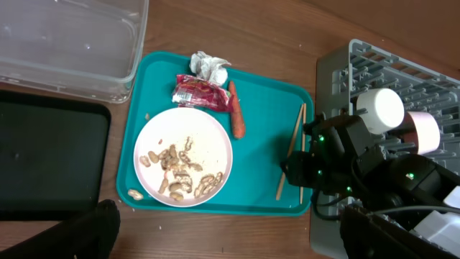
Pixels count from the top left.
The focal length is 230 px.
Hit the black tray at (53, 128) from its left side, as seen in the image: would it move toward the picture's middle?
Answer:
yes
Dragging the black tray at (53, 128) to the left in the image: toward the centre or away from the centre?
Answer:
away from the centre
